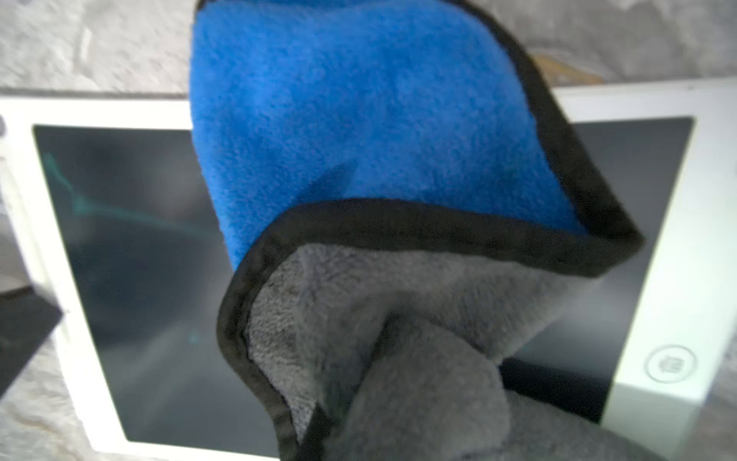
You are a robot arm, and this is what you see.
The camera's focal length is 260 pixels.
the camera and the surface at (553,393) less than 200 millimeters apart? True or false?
True.
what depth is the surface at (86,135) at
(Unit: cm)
Approx. 9 centimeters.
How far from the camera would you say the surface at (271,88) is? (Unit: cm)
Approx. 8 centimeters.
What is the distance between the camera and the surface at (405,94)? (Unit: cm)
Approx. 8 centimeters.
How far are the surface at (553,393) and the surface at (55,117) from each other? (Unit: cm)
Approx. 21 centimeters.
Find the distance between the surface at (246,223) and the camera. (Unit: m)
Approx. 0.08 meters.
